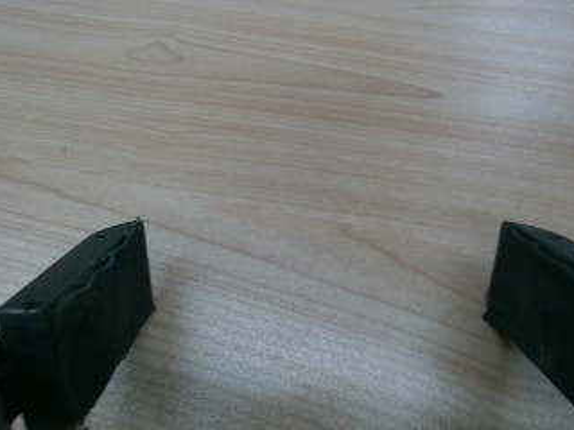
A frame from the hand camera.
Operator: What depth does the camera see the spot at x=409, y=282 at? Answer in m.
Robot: 0.102
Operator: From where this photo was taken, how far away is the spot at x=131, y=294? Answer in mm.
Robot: 78
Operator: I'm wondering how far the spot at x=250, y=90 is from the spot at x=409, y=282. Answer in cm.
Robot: 8.2
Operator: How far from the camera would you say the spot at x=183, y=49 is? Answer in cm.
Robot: 14.3
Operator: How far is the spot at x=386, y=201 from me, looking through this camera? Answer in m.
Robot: 0.113
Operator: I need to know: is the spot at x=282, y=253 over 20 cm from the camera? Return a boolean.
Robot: False
